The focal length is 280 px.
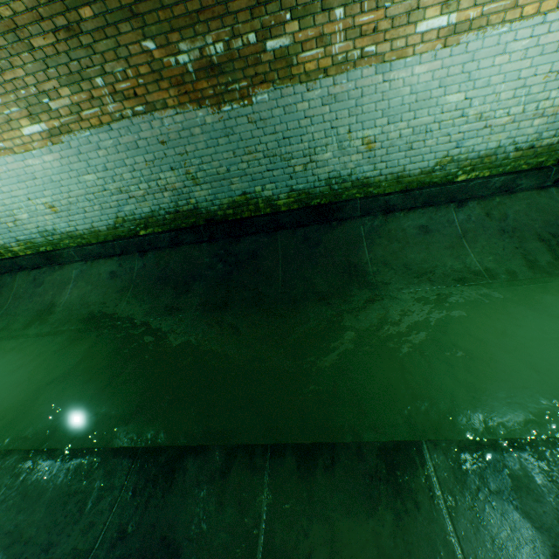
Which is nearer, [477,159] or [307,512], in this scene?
[307,512]

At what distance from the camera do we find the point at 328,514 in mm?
1964

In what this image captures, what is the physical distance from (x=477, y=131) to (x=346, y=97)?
173 centimetres

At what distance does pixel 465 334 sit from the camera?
2.95 m

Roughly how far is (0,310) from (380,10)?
7.13 m

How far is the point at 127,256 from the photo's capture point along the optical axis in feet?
16.0

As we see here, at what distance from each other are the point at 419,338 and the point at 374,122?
2.68 m

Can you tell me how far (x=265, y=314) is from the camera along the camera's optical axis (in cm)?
378

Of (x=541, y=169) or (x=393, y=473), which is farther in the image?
(x=541, y=169)

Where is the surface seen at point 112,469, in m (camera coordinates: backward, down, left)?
(-2.54, 1.72, 1.52)

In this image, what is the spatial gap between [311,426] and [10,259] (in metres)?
6.16

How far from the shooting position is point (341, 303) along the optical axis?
3.60 metres

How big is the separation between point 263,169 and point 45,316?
4253mm

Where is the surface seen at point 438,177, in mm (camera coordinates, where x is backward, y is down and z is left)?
(-3934, -1432, -2243)

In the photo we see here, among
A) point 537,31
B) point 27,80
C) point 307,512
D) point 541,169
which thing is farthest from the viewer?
point 541,169

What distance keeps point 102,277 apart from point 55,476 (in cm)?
307

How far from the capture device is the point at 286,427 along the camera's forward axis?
8.60ft

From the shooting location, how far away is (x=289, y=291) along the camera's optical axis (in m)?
3.82

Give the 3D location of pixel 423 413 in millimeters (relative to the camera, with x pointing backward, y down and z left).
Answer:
(-2469, 1184, -1269)

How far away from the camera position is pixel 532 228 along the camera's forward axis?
11.9 feet

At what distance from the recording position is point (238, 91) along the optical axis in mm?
3355

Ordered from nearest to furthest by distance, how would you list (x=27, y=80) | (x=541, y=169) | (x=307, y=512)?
1. (x=307, y=512)
2. (x=27, y=80)
3. (x=541, y=169)

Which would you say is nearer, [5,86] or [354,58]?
[354,58]
